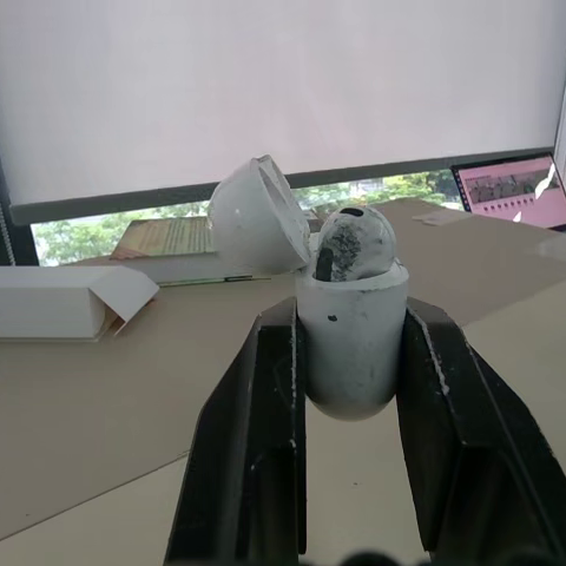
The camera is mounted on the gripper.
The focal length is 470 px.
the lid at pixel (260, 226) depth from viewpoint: 7.5cm
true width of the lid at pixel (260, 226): 1.6cm
